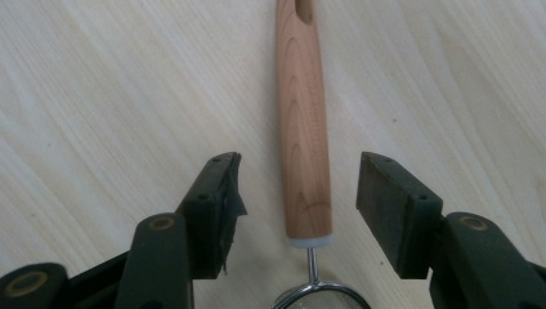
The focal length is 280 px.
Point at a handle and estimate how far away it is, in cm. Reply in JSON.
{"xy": [300, 129], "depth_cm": 12.5}
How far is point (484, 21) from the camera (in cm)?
14.8
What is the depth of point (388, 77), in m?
0.146
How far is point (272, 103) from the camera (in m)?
0.142
